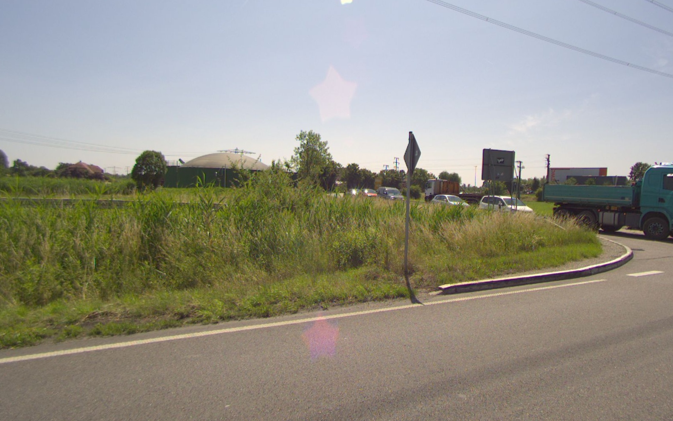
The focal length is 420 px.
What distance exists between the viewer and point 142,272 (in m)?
7.02

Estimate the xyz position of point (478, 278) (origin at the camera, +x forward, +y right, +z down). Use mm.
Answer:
(7848, 2686, 1225)

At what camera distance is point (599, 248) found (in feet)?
44.0

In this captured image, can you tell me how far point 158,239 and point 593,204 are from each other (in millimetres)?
22311

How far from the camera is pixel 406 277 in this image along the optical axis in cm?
769

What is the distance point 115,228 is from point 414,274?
5.70 m

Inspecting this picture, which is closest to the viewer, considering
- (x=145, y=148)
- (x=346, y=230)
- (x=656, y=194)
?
(x=346, y=230)

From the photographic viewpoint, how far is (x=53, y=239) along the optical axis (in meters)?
7.28

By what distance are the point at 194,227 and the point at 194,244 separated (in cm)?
34

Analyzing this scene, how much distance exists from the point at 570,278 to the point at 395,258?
3.82 meters

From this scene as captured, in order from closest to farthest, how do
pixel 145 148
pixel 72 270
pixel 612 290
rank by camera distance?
pixel 72 270 → pixel 612 290 → pixel 145 148

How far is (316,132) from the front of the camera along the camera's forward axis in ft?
236

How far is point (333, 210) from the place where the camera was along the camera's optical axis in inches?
448

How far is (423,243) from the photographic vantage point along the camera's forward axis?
1152 cm

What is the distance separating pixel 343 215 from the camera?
37.0ft

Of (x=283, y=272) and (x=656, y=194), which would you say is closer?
(x=283, y=272)

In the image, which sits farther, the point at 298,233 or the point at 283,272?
the point at 298,233

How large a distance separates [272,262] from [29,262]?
394 centimetres

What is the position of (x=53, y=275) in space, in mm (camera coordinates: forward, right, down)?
(6583, -4393, 968)

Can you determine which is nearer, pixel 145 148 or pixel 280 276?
pixel 280 276

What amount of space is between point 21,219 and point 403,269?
22.1ft

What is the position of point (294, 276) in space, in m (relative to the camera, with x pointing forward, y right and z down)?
(7.77, -0.77, 1.19)

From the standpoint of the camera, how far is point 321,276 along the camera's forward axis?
752 cm
